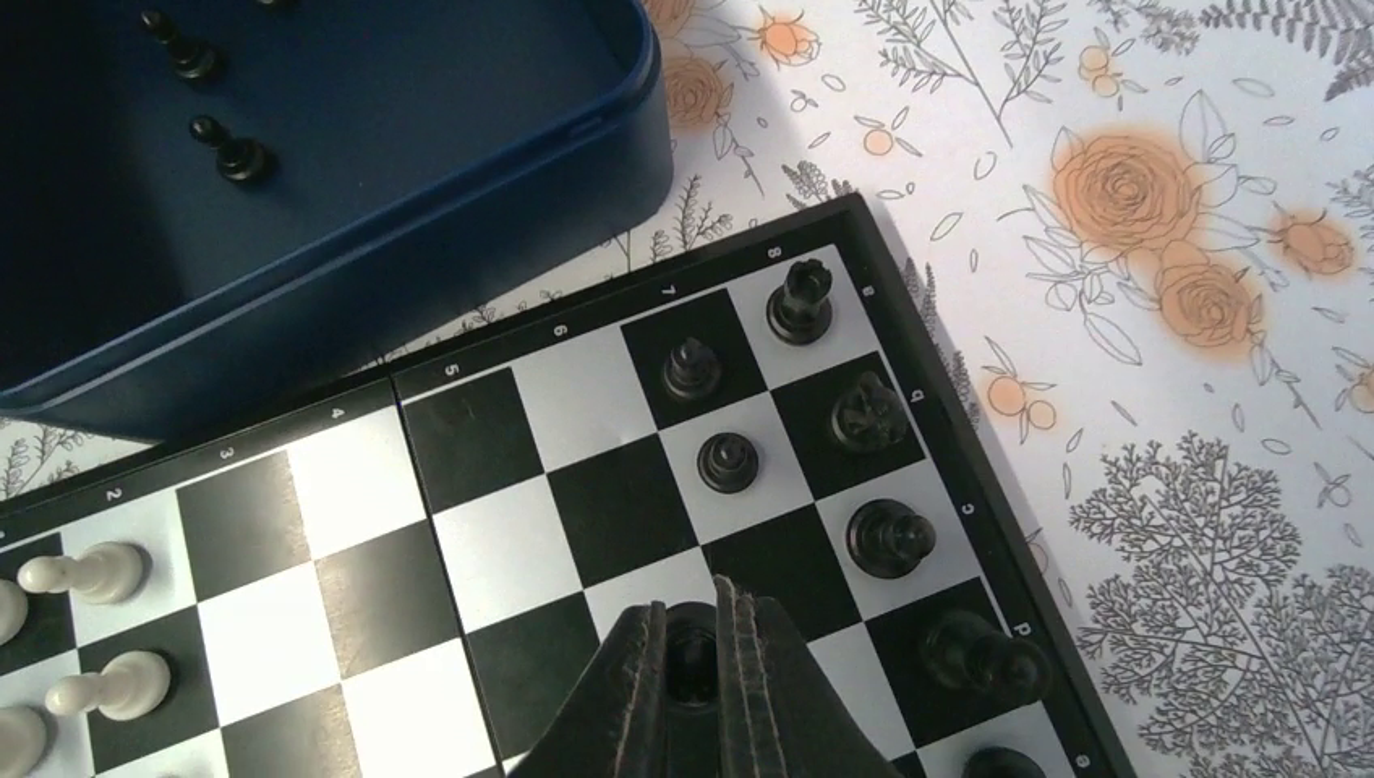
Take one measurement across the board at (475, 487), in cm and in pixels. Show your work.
Real span ~ 25.2 cm
Edge pixels: (54, 487), (997, 487)
Apparent span = 997 - 54 = 943 px
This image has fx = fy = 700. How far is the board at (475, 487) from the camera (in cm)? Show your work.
Distance from the camera = focal length * real span / apparent span = 700 * 25.2 / 943 = 18.7 cm
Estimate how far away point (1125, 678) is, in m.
0.183
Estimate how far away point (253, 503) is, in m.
0.185
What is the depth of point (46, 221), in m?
0.216
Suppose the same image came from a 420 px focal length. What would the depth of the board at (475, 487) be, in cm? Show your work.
Distance from the camera = focal length * real span / apparent span = 420 * 25.2 / 943 = 11.2 cm
